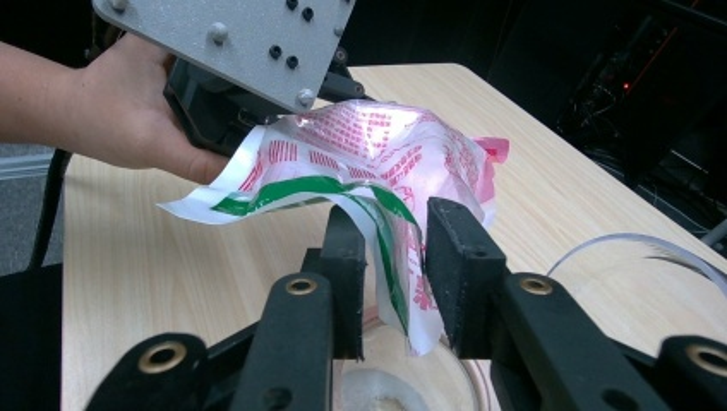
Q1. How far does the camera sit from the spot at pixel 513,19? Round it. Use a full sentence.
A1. From where the picture was taken, the spot at pixel 513,19 is about 141 cm away.

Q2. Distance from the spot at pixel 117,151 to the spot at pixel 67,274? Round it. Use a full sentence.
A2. The 3D distance between the spot at pixel 67,274 and the spot at pixel 117,151 comes to 13 cm.

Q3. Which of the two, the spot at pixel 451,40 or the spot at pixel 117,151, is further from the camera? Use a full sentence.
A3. Between the spot at pixel 451,40 and the spot at pixel 117,151, the one lying at greater depth is the spot at pixel 451,40.

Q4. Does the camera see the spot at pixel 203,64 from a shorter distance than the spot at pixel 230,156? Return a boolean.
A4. True

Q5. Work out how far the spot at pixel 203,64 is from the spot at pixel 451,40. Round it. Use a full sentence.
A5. The direct distance between the spot at pixel 203,64 and the spot at pixel 451,40 works out to 156 cm.

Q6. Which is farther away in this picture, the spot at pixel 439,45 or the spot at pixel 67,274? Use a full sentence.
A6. In terms of distance to the camera, between the spot at pixel 439,45 and the spot at pixel 67,274 the larger belongs to the spot at pixel 439,45.

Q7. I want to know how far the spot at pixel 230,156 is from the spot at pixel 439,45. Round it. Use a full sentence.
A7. The distance from the spot at pixel 230,156 to the spot at pixel 439,45 is 151 cm.

